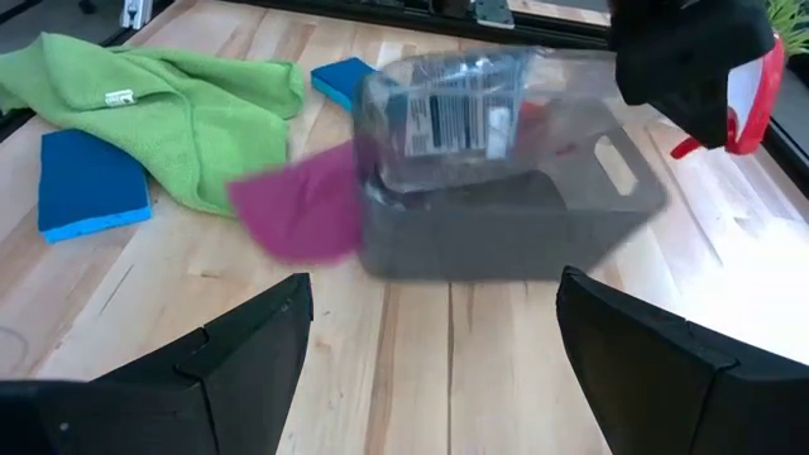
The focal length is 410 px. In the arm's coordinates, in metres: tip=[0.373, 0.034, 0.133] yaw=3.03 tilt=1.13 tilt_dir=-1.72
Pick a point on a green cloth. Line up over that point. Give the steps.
Green cloth: pixel (200, 128)
Going straight down, the gripper lands at: (402, 454)
Offset right in the picture ≈ -0.173 m
Offset up in the picture ≈ 0.236 m
Picture right, in the arm's axes = (cos(yaw), sin(yaw)) = (cos(3.03), sin(3.03)) = (-0.994, 0.111)
Picture up, in the arm's axes = (-sin(yaw), cos(yaw)) = (-0.111, -0.994)
Move = offset right × picture right + offset up × picture up = -0.173 × (-0.994, 0.111) + 0.236 × (-0.111, -0.994) = (0.146, -0.254) m
New position = tip + move = (0.373, 0.034) + (0.146, -0.254) = (0.519, -0.220) m
Distance to move = √(0.146² + (-0.254)²) = 0.293 m
Already lined up (within 0.02 m)? 0.293 ≥ 0.02, so no
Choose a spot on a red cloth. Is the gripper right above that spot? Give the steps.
Red cloth: pixel (296, 206)
Going straight down, the gripper lands at: (402, 454)
Offset right in the picture ≈ -0.081 m
Offset up in the picture ≈ 0.162 m
Picture right, in the arm's axes = (cos(yaw), sin(yaw)) = (cos(3.03), sin(3.03)) = (-0.994, 0.111)
Picture up, in the arm's axes = (-sin(yaw), cos(yaw)) = (-0.111, -0.994)
Move = offset right × picture right + offset up × picture up = -0.081 × (-0.994, 0.111) + 0.162 × (-0.111, -0.994) = (0.063, -0.170) m
New position = tip + move = (0.373, 0.034) + (0.063, -0.170) = (0.436, -0.136) m
Distance to move = √(0.063² + (-0.170)²) = 0.181 m
Lined up (within 0.02 m)? 0.181 ≥ 0.02, so no
